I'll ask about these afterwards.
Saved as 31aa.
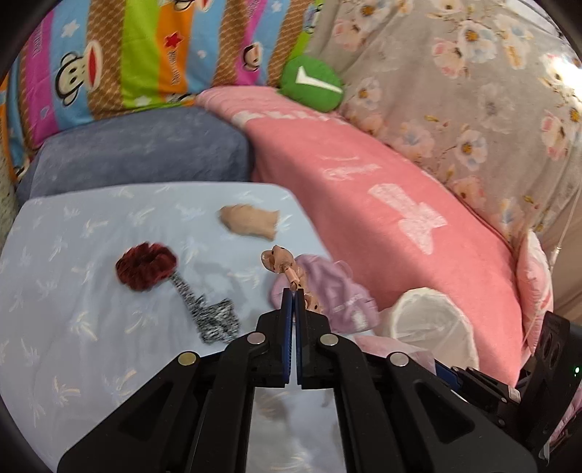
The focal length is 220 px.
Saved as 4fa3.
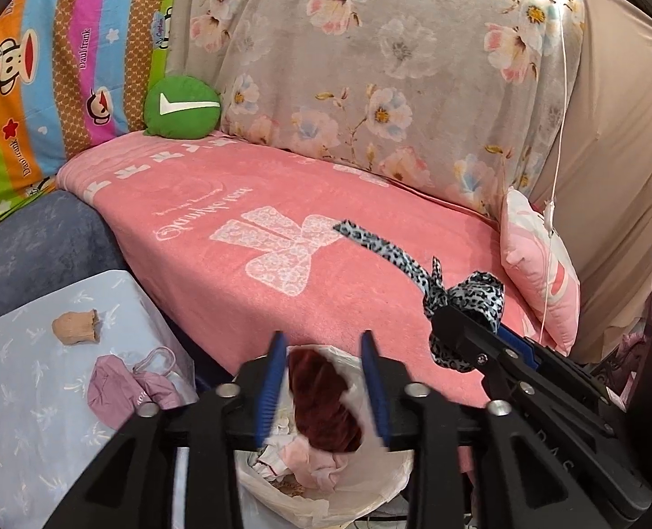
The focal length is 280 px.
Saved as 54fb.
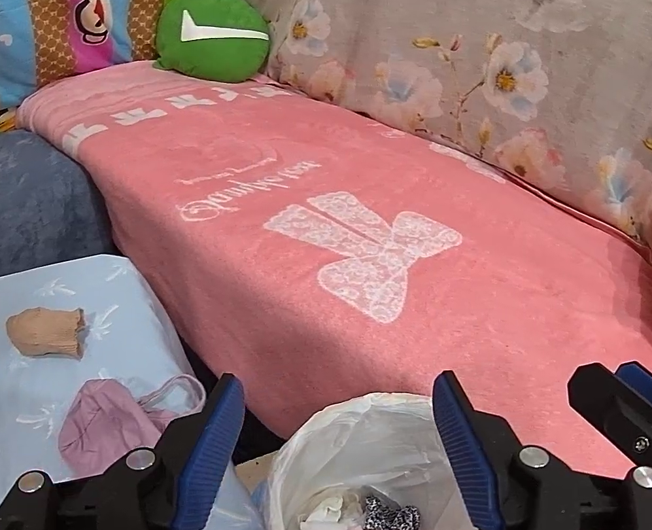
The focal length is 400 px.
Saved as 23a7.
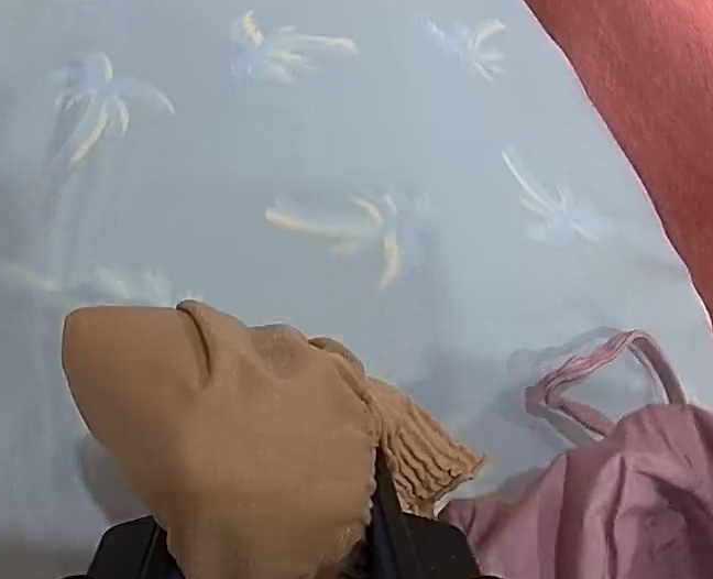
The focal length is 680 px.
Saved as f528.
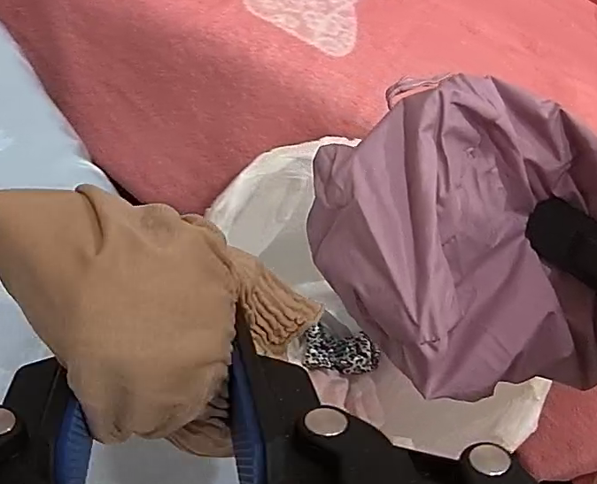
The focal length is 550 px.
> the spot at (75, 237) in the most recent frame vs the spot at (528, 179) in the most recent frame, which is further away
the spot at (528, 179) in the most recent frame
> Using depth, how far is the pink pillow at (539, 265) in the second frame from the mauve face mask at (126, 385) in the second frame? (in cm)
75 cm
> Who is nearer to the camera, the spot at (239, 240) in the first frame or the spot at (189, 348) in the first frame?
the spot at (189, 348) in the first frame
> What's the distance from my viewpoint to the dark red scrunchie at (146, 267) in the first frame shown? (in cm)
23 cm
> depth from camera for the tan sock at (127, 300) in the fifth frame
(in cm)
8 cm
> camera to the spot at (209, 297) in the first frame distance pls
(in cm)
26 cm
